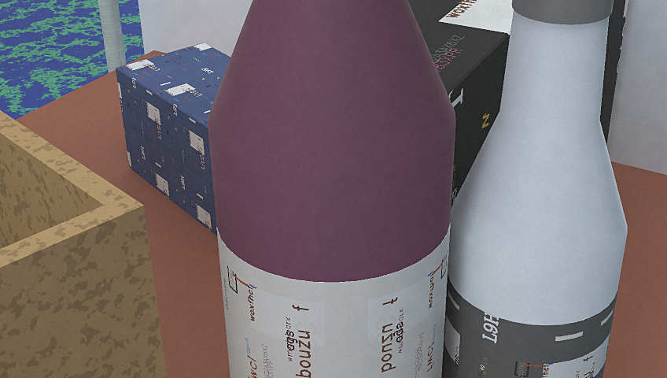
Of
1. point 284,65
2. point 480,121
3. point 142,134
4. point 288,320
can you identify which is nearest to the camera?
point 284,65

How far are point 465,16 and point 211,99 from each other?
22.0cm

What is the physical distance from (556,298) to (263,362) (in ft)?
0.319

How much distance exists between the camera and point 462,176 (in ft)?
1.167

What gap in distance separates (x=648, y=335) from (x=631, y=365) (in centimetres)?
2.8

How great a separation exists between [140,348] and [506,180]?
5.02 inches

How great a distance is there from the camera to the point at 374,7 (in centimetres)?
25.5

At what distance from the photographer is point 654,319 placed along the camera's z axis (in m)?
0.496

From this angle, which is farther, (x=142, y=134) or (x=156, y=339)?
(x=142, y=134)

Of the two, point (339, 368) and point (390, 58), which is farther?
point (339, 368)

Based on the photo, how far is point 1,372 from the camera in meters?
0.262

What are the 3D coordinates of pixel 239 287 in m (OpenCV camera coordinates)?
(-0.029, 0.031, 0.293)

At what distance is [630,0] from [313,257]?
396mm

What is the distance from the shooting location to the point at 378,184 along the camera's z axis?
26.1 cm

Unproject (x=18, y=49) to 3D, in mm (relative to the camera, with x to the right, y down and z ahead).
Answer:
(-844, -374, 2524)

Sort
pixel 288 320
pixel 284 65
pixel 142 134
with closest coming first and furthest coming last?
pixel 284 65, pixel 288 320, pixel 142 134

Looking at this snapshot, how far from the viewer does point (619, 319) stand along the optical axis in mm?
497

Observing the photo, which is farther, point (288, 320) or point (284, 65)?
point (288, 320)

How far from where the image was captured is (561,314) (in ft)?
1.017

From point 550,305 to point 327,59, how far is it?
0.116m

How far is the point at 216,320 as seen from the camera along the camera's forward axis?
501mm

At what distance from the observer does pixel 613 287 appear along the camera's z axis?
31.8cm

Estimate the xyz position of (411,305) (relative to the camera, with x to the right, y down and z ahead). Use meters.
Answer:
(0.024, 0.036, 0.290)
